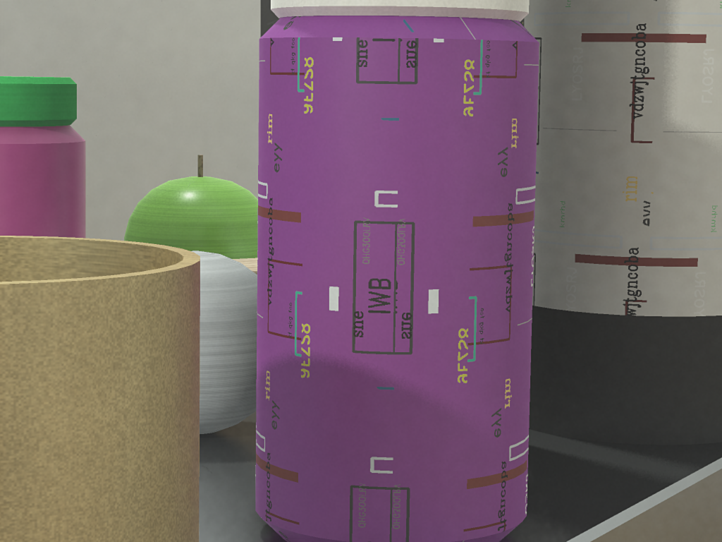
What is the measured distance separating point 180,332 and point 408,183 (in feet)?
0.333

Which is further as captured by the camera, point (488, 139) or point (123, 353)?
point (488, 139)

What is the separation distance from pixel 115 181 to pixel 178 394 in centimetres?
367.4

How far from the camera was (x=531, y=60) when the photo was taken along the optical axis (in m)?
0.393

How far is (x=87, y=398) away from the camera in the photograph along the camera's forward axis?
0.270 m

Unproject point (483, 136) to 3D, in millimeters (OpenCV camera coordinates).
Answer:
(27, -30, 381)

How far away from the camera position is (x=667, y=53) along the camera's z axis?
510 millimetres

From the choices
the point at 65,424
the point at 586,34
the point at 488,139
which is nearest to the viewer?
the point at 65,424

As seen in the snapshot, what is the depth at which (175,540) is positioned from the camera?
29.0 centimetres

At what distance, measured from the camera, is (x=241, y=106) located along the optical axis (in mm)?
3866

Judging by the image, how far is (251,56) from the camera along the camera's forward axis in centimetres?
385.1

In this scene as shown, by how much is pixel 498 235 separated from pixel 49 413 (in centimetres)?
14.7

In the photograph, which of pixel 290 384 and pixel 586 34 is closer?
pixel 290 384

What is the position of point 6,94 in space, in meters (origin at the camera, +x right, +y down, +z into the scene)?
(-0.106, -0.053, 0.509)

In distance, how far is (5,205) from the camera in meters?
0.510

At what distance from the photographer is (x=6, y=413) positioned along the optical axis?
26.4cm

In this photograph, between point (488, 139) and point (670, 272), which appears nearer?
point (488, 139)

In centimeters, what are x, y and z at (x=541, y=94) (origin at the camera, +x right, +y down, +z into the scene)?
(5.6, -5.5, 53.1)

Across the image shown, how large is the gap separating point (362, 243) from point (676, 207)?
0.548 ft

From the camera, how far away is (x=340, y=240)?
0.380 metres

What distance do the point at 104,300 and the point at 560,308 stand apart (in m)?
0.279

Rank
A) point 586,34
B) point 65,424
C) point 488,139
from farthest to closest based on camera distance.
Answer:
point 586,34 > point 488,139 > point 65,424

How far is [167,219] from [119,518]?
486 mm
